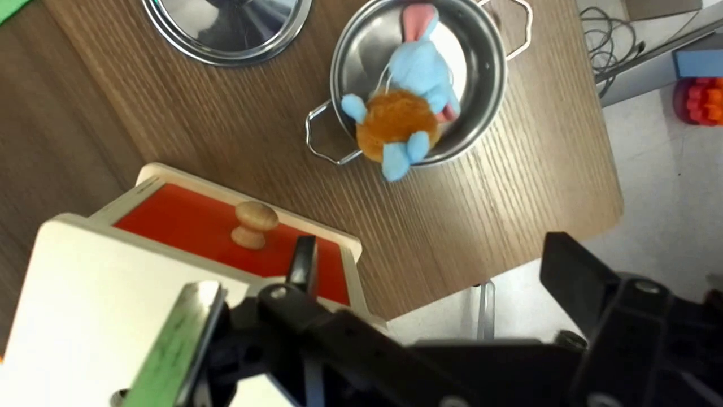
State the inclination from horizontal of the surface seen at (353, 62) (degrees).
2 degrees.
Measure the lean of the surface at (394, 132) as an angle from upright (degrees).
67 degrees.
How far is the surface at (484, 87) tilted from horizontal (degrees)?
70 degrees.
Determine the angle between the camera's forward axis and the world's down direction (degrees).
18 degrees.
